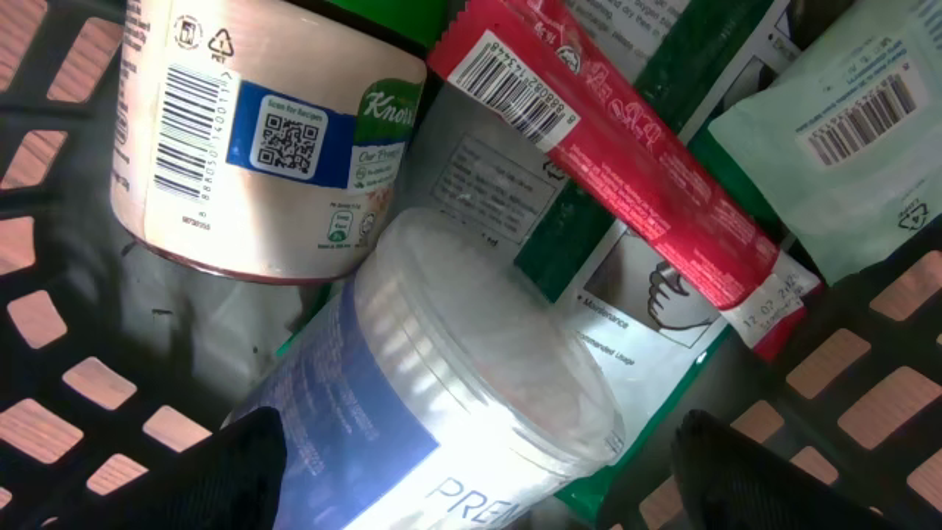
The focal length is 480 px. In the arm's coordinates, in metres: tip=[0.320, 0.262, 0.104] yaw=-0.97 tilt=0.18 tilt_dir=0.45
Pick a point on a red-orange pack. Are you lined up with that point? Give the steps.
Red-orange pack: at (518, 56)
Where the gripper would land: (470, 435)
Gap right in the picture ≈ 0.012 m
Gap up in the picture ≈ 0.077 m
Picture right, in the arm's axes = (cos(yaw), sin(yaw)) = (cos(-0.97), sin(-0.97)) = (0.565, -0.825)
Picture up, in the arm's axes = (-sin(yaw), cos(yaw)) = (0.825, 0.565)
Move = gap right * picture right + gap up * picture up = 0.012 * (0.565, -0.825) + 0.077 * (0.825, 0.565) = (0.070, 0.034) m
New position = tip + move = (0.320, 0.262) + (0.070, 0.034) = (0.390, 0.296) m
Distance to move = sqrt(0.070^2 + 0.034^2) = 0.078 m
Lined up (within 0.02 m)? 0.078 >= 0.02, so no
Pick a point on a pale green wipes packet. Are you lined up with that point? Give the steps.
Pale green wipes packet: at (832, 139)
Where the gripper would land: (470, 435)
Gap right in the picture ≈ 0.101 m
Gap up in the picture ≈ 0.058 m
Picture right, in the arm's axes = (cos(yaw), sin(yaw)) = (cos(-0.97), sin(-0.97)) = (0.565, -0.825)
Picture up, in the arm's axes = (-sin(yaw), cos(yaw)) = (0.825, 0.565)
Move = gap right * picture right + gap up * picture up = 0.101 * (0.565, -0.825) + 0.058 * (0.825, 0.565) = (0.105, -0.051) m
New position = tip + move = (0.320, 0.262) + (0.105, -0.051) = (0.425, 0.211) m
Distance to move = sqrt(0.105^2 + (-0.051)^2) = 0.117 m
Lined up (within 0.02 m)? 0.117 >= 0.02, so no
